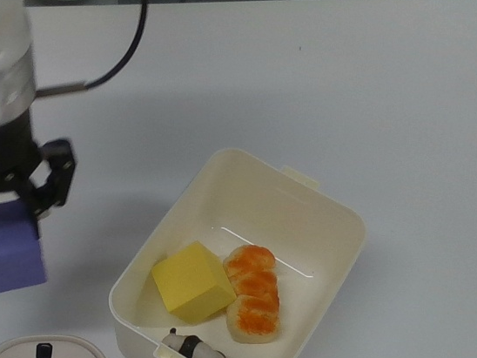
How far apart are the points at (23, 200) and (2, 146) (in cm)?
9.1
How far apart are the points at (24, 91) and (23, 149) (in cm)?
6.0
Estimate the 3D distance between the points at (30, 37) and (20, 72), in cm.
2.5
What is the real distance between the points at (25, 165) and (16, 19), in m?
0.15
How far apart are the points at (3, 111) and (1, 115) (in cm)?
0.4
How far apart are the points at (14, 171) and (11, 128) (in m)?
0.07
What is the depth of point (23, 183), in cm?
64.0
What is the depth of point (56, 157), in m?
0.64
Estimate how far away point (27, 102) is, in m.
0.55
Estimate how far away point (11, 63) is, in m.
0.51
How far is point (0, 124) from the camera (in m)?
0.56
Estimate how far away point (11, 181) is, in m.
0.63
